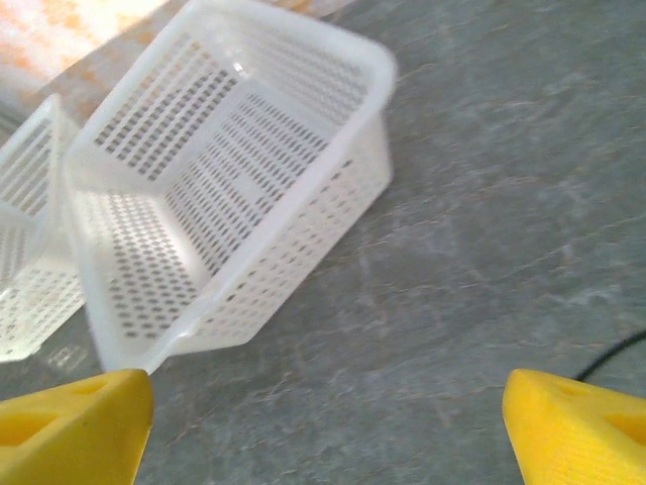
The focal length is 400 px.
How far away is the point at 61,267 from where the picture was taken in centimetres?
41.2

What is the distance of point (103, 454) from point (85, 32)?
2.073ft

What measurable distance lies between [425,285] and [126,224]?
308mm

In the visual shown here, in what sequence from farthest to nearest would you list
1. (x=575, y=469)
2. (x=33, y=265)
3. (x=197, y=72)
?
(x=197, y=72)
(x=33, y=265)
(x=575, y=469)

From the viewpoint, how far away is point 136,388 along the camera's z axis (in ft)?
0.287

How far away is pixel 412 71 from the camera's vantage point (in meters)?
0.358

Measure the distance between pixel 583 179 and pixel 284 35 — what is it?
24.6 centimetres

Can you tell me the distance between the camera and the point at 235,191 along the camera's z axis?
1.357ft

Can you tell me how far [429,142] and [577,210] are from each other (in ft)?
0.396

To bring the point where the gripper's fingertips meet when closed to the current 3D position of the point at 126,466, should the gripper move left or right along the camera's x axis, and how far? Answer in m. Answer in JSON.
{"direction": "left", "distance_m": 0.043}

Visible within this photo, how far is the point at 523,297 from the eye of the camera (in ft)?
0.775

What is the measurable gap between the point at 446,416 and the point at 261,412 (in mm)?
140

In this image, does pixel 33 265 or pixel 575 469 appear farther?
pixel 33 265

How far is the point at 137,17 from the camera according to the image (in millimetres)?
507

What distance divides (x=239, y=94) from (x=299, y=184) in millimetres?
314

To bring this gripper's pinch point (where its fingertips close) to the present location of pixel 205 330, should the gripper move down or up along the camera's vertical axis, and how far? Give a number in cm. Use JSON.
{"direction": "down", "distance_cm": 2.3}

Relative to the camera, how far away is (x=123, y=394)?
8.2 cm

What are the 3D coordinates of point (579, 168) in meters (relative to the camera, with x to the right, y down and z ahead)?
(0.161, -0.045, 0.248)

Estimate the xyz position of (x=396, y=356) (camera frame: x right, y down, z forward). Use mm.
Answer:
(46, 78, 263)

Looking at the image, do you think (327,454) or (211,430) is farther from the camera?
(211,430)

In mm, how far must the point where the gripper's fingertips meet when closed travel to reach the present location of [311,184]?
141

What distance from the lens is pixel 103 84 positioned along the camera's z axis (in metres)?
0.617

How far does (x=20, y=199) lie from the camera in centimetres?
65.8

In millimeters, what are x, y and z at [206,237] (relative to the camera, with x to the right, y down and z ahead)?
(-126, -1, 411)

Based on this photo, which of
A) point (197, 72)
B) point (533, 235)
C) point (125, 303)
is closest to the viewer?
point (533, 235)

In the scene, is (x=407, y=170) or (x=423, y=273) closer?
(x=423, y=273)

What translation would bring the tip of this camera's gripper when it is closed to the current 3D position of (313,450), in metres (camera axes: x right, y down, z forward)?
(-0.010, 0.108, 0.173)
